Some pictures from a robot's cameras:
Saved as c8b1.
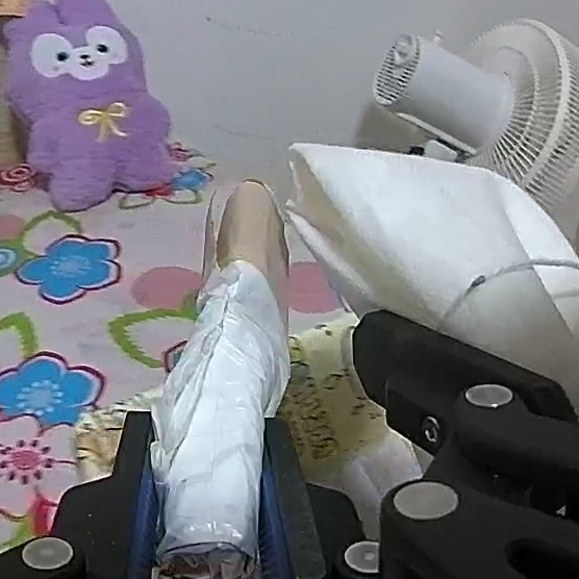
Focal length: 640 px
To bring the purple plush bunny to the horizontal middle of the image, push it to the right.
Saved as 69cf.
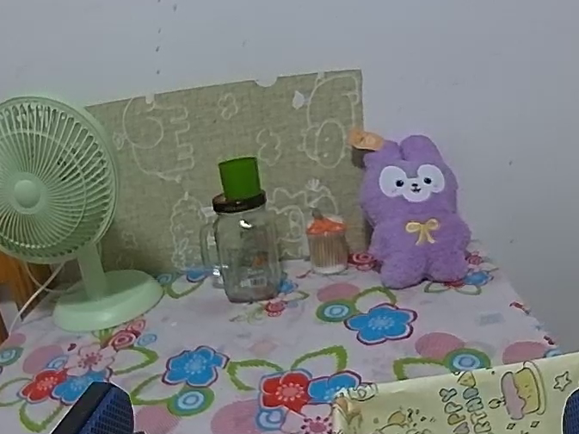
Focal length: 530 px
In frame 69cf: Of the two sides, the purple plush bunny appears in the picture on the right.
